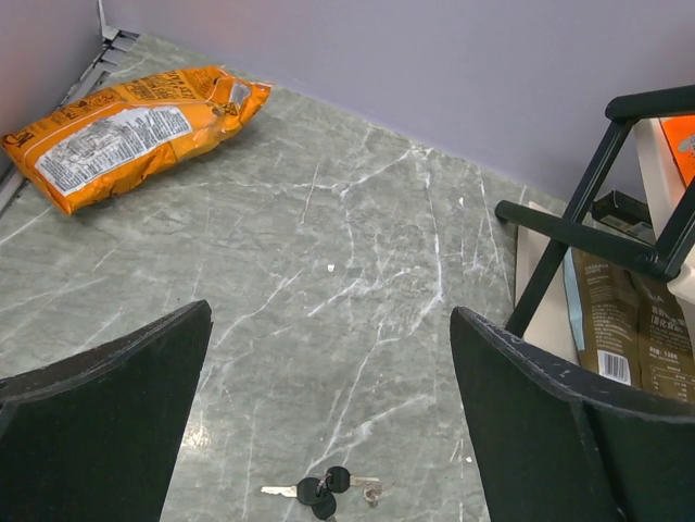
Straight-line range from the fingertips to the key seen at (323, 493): 29.9 centimeters.
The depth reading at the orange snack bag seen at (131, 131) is 42.5 centimeters.
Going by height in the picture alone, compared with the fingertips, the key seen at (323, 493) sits lower.
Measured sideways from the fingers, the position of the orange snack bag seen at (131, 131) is 21.4 centimeters left.
